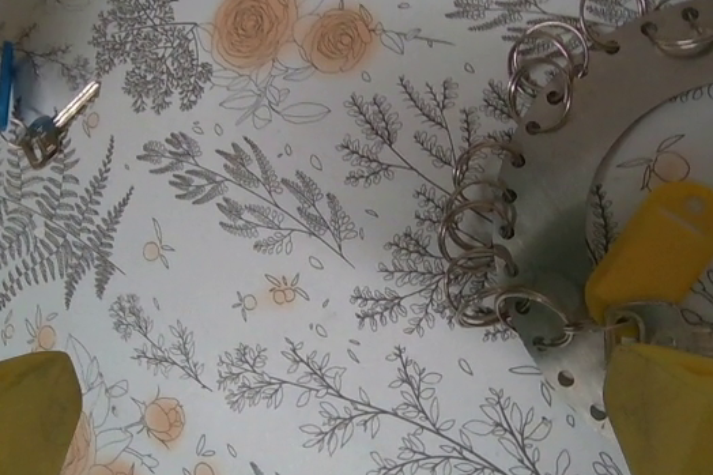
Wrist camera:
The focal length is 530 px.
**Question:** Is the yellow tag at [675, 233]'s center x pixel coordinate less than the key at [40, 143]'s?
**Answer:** no

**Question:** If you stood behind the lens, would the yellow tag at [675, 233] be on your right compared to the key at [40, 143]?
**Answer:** yes

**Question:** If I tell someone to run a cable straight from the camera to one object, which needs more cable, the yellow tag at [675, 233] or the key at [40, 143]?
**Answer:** the key

